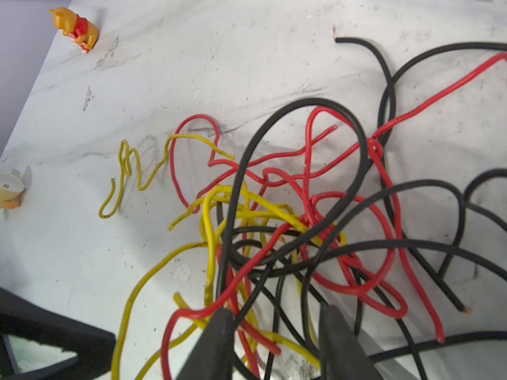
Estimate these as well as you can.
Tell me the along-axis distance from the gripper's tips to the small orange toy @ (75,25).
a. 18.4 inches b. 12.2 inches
b
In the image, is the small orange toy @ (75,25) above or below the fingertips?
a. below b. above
b
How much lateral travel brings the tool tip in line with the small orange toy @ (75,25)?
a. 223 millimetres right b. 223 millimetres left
b
